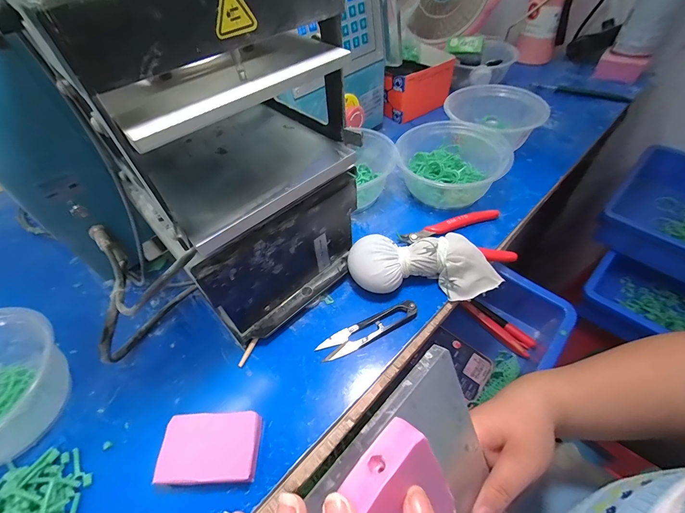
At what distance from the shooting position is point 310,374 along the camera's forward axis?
0.28 meters

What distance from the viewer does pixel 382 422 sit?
145 mm

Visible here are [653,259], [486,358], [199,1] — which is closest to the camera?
[199,1]

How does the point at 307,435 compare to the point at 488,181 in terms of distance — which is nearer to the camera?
the point at 307,435

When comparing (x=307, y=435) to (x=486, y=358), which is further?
(x=486, y=358)

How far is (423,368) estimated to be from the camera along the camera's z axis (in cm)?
16.1

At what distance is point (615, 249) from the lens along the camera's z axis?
1.852 ft

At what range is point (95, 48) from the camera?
118 millimetres

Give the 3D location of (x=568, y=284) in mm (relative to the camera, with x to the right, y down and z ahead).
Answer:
(734, 91, 1010)

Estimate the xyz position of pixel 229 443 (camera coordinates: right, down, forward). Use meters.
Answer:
(-0.086, 0.142, 0.236)

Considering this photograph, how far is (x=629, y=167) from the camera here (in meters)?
0.73

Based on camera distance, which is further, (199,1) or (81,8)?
(199,1)

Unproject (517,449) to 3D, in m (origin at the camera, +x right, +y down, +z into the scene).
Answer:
(0.125, 0.138, 0.223)

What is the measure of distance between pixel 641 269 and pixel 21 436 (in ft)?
3.03

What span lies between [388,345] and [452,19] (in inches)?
29.03

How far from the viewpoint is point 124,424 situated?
264 millimetres

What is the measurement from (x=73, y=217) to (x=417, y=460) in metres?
0.34

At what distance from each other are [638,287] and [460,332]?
0.43 meters

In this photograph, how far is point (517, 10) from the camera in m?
0.65

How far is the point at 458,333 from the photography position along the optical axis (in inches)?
16.96

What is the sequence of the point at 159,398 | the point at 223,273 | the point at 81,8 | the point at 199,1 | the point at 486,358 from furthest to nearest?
the point at 486,358 > the point at 159,398 > the point at 223,273 > the point at 199,1 > the point at 81,8

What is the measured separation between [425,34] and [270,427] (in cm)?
82.3
